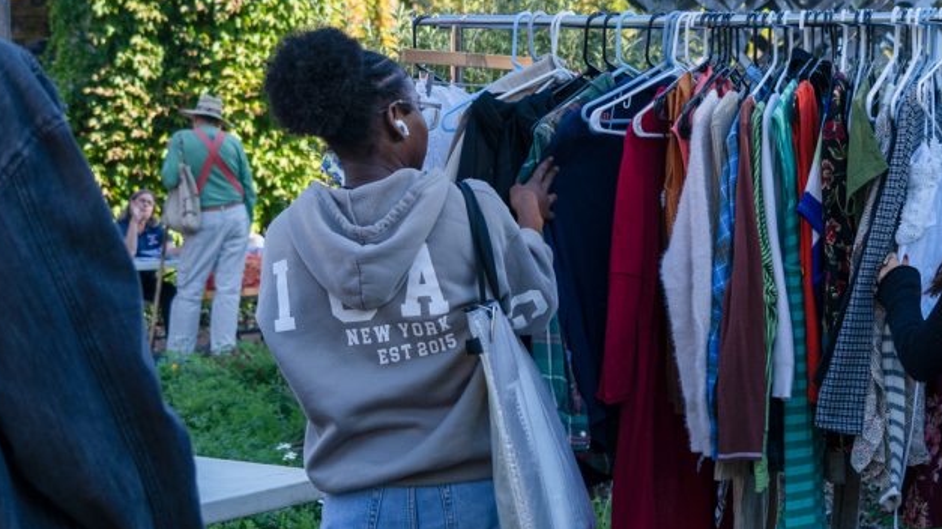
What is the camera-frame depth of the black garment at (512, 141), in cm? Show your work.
Edges: (580, 76), (498, 194)
Actual span across the line of sight ≈ 33.3 cm
Span in pixels = √((580 - 498)² + (194 - 76)²) = 144 px
Focal length ≈ 1510 px
Depth = focal length · actual span / span in pixels = 1510 · 33.3 / 144 = 349.2 cm
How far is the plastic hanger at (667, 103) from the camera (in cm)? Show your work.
Edges: (679, 15), (636, 136)
Actual span across the line of sight ≈ 31.3 cm
Span in pixels = √((679 - 636)² + (136 - 15)²) = 128 px
Depth = focal length · actual span / span in pixels = 1510 · 31.3 / 128 = 369.2 cm
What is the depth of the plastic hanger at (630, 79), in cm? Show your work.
Edges: (670, 36), (595, 134)
Actual span across the line of sight ≈ 28.5 cm
Span in pixels = √((670 - 595)² + (134 - 36)²) = 123 px
Depth = focal length · actual span / span in pixels = 1510 · 28.5 / 123 = 349.9 cm
